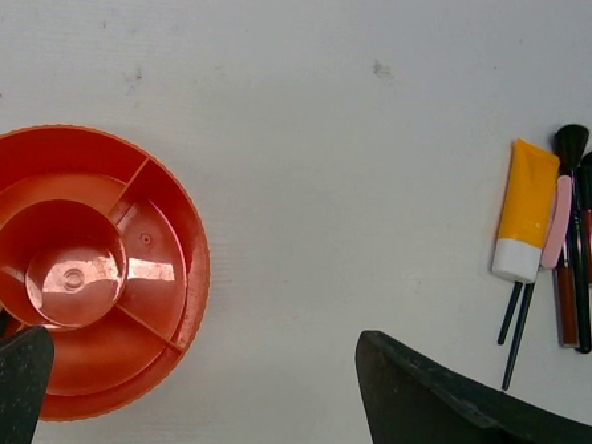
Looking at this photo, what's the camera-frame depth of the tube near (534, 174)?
41.7 cm
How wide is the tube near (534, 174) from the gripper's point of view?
3.6 cm
